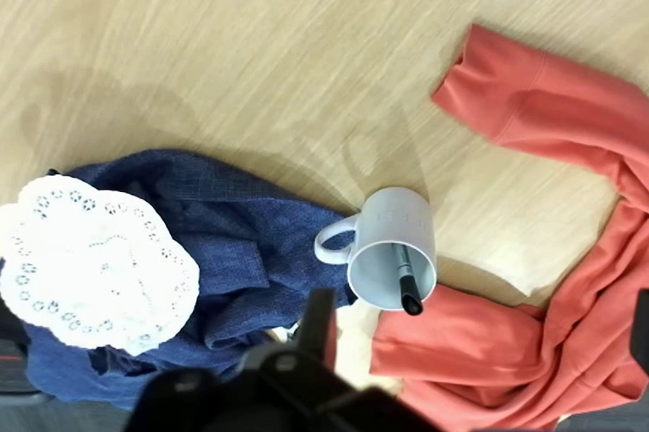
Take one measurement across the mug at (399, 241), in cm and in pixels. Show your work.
Actual size ≈ 12.6 cm
Opposite edges: (351, 290), (431, 209)
Size in pixels = √((431 - 351)² + (290 - 209)²) = 114 px
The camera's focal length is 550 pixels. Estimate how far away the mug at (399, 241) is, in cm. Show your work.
Distance = focal length · actual size / size in pixels = 550 · 12.6 / 114 = 60.8 cm
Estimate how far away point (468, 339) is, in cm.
69.3
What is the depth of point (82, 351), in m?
0.758
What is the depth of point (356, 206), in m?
0.648
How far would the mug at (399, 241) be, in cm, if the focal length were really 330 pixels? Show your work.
Distance = focal length · actual size / size in pixels = 330 · 12.6 / 114 = 36.5 cm
